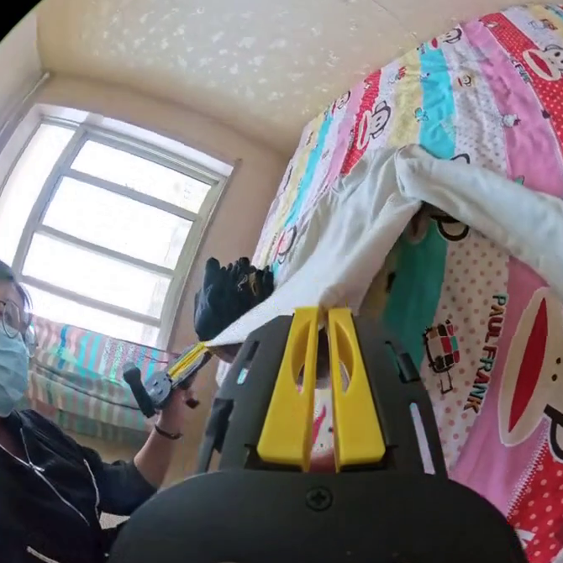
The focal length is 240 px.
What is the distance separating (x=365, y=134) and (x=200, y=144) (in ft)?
4.537

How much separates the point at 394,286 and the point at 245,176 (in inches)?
65.25

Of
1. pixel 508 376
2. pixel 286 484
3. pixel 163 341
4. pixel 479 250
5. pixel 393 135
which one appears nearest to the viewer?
pixel 286 484

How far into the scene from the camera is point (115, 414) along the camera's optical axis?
1.116 metres

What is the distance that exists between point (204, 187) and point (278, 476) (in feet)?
7.240

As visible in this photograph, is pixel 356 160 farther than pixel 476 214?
Yes

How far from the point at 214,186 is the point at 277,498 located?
2.152 meters

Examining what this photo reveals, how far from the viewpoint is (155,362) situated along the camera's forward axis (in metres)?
1.417

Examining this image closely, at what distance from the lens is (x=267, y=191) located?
5.926 feet

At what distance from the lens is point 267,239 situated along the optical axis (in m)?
1.217

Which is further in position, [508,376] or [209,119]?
[209,119]

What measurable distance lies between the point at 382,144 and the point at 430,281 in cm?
52.4

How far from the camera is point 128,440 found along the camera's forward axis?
1.224 metres

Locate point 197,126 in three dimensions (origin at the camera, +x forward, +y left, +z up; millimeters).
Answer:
(1632, 688, 1229)

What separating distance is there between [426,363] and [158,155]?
7.396 feet

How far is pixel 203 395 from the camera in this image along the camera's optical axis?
5.277 feet

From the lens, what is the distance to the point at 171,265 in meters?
1.808

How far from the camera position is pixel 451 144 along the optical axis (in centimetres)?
40.2

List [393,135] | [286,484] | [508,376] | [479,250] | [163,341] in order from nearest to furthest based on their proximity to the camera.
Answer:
[286,484] → [508,376] → [479,250] → [393,135] → [163,341]

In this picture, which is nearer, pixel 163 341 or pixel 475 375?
pixel 475 375

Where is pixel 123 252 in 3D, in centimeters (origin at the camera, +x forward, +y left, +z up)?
(166.6, 124.4, 26.1)

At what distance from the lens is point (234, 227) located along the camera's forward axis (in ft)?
5.657

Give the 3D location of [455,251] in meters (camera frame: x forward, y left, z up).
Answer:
(0.328, -0.289, 0.061)
